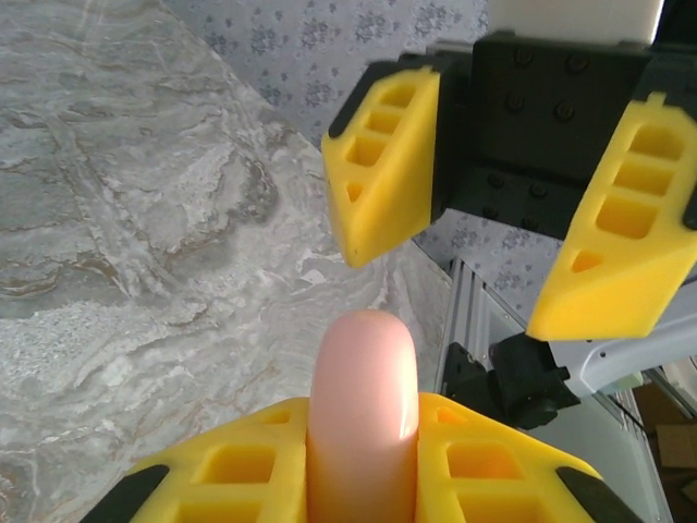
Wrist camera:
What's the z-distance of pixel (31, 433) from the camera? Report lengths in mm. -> Roughly 251 millimeters from the viewpoint.
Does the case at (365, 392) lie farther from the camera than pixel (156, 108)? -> no
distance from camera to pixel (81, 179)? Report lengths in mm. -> About 362 millimeters from the camera.
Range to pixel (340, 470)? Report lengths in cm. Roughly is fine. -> Looks like 7 centimeters.
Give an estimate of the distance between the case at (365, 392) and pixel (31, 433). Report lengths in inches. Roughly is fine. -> It's about 11 inches.
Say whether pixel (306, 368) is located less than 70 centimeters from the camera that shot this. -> yes
